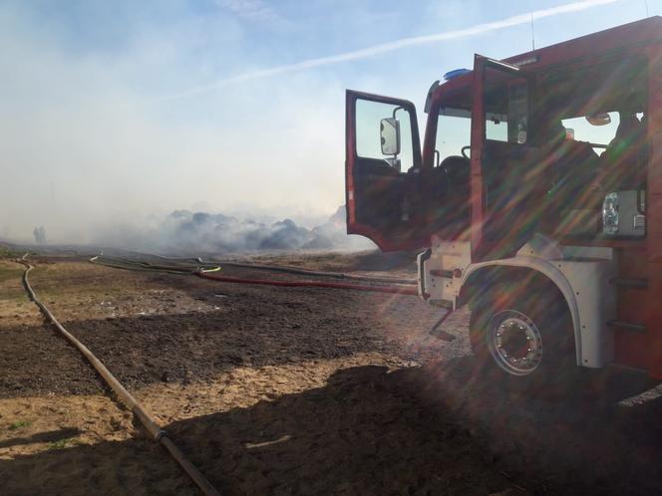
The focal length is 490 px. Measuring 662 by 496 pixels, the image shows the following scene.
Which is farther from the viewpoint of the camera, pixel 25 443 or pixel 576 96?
pixel 576 96

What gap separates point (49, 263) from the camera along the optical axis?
21172mm

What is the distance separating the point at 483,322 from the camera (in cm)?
493

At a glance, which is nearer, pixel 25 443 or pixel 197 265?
pixel 25 443

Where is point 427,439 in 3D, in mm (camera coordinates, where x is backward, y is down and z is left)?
(-3695, 1446, -725)

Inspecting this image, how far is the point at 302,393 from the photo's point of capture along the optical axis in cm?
479

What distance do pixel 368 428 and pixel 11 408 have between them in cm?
333

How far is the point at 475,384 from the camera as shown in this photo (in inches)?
192

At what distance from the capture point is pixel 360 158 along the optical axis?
576 cm

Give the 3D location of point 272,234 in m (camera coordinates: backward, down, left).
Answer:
(-35.19, -0.97, 4.18)

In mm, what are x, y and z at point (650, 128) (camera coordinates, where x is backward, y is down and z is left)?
(-3555, -863, -2315)

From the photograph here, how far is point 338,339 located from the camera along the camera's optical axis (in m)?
6.93

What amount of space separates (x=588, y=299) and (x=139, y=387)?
4.34m

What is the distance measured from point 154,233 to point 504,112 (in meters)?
47.4

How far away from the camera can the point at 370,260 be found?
2039 centimetres

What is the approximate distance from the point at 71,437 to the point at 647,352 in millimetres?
4478

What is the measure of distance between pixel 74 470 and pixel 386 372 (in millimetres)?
3110

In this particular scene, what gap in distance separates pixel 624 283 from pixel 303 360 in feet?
11.7

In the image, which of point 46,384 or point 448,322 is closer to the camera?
point 46,384

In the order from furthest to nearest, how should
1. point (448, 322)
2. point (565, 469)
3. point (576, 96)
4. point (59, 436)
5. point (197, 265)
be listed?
point (197, 265), point (448, 322), point (576, 96), point (59, 436), point (565, 469)

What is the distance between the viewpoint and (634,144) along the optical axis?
4.38m

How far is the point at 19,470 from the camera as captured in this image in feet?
11.0

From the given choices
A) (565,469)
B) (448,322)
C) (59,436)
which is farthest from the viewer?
(448,322)
